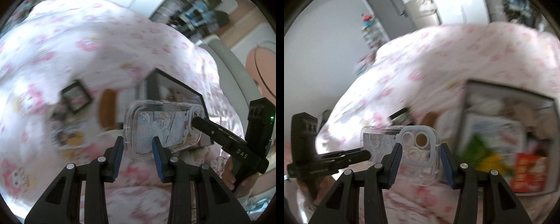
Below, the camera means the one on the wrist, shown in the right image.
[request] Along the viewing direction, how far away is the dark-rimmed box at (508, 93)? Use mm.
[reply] Roughly 204 millimetres.
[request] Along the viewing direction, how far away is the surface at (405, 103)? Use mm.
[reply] Roughly 399 millimetres.
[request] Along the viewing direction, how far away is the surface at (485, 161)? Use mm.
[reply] Roughly 182 millimetres.
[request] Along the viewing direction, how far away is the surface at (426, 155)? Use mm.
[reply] Roughly 124 millimetres.
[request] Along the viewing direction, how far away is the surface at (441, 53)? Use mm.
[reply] Roughly 502 millimetres.
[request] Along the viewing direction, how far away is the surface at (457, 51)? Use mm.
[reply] Roughly 478 millimetres.
